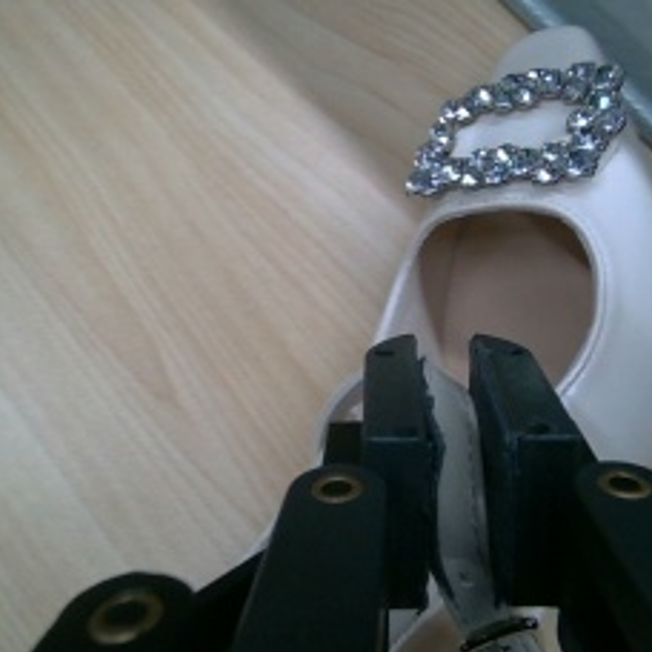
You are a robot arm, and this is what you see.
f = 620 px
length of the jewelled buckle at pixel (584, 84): 5.4 centimetres
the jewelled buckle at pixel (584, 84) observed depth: 17.6 centimetres
